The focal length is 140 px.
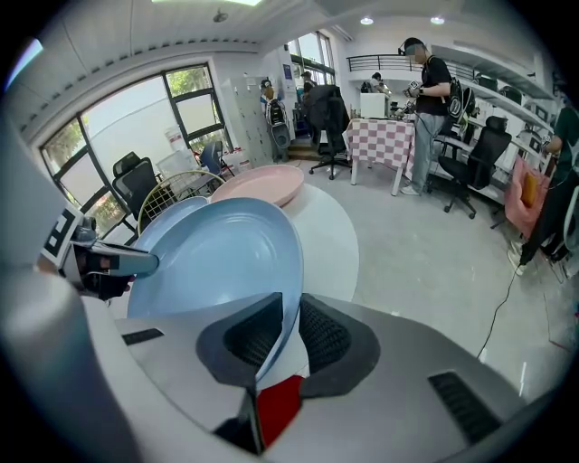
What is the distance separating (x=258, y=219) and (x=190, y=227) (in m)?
0.104

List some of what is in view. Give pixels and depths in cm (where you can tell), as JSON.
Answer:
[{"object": "person", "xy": [425, 108]}, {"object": "checkered table", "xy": [384, 146], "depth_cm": 104.2}]

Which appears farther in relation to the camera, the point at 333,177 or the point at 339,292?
the point at 333,177

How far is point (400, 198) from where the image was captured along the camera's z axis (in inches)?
48.72

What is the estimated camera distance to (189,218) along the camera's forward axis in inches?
6.58

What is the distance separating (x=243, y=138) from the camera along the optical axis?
2318mm

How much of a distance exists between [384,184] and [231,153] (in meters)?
2.714

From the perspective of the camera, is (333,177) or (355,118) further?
(333,177)

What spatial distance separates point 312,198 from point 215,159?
5.293 feet

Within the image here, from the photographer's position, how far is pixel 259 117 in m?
2.247

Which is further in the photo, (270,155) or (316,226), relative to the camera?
(270,155)

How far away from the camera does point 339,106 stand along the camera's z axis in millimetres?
1098

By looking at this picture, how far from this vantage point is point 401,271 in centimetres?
74.6

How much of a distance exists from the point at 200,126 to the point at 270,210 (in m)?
3.376

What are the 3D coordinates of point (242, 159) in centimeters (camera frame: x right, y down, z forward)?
(-94.2, -133.4, 241.3)

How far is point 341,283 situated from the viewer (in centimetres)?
16.0

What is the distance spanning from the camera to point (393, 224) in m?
1.020

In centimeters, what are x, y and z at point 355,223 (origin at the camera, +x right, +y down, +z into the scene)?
(54.6, -4.2, 112.6)
